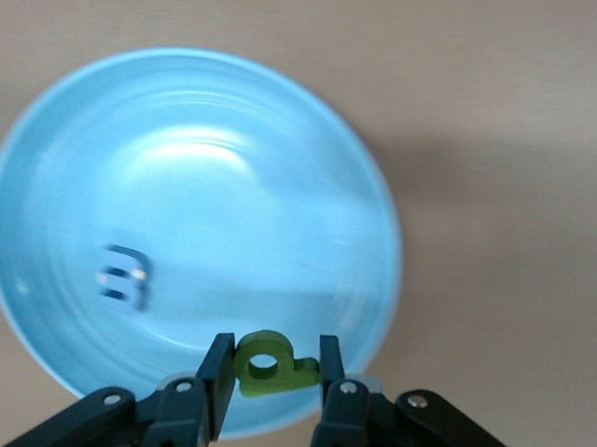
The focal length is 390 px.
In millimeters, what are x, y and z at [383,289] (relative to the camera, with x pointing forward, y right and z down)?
(192, 42, 32)

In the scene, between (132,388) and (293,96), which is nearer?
(293,96)

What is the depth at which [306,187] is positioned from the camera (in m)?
0.198

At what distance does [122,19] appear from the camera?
0.187m

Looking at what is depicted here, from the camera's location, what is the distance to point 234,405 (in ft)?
0.725

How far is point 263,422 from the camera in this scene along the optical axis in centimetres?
21.2

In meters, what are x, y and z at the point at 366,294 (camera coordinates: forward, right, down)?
(0.200, 0.034, 0.036)

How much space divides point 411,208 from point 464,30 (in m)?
0.088

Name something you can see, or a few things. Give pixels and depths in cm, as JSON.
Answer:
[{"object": "small green letter", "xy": [265, 373], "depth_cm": 15.2}]

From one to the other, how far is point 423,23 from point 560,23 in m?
0.063

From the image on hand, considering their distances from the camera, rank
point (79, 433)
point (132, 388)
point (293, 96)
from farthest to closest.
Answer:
1. point (132, 388)
2. point (293, 96)
3. point (79, 433)

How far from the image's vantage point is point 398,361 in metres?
0.229

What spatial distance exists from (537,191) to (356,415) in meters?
0.162

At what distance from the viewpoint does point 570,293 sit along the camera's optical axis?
8.46 inches

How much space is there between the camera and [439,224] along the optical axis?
207 millimetres

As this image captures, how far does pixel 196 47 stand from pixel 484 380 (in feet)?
0.800

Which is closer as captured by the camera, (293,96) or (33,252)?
(293,96)

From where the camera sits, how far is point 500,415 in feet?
0.776
